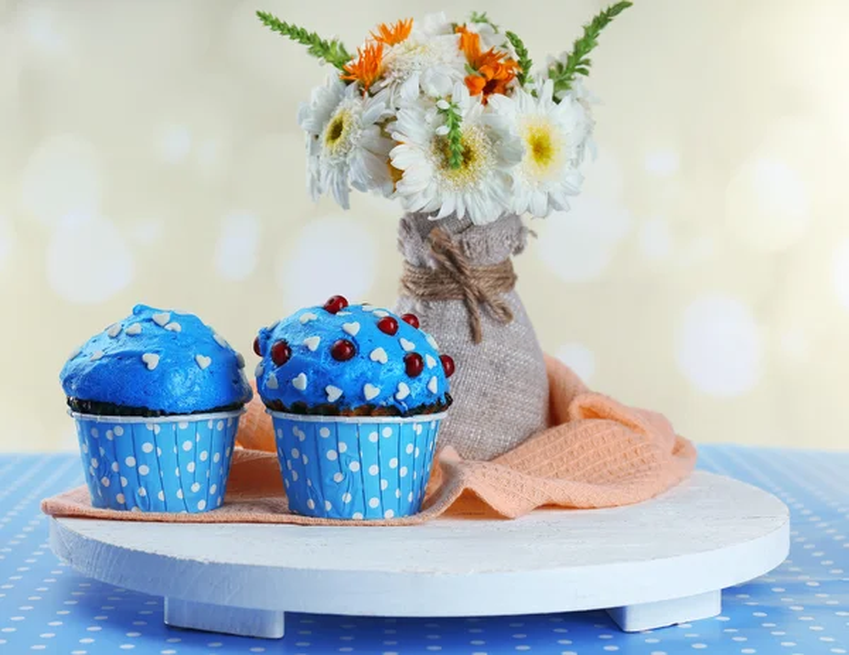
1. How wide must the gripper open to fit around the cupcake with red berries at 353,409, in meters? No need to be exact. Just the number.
0.09
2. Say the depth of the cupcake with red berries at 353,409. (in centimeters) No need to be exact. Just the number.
74
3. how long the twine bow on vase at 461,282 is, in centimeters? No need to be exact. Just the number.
5
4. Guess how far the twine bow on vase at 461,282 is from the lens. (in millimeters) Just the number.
833
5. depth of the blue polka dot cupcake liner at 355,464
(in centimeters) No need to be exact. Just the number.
74
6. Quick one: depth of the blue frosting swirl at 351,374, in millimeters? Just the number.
736
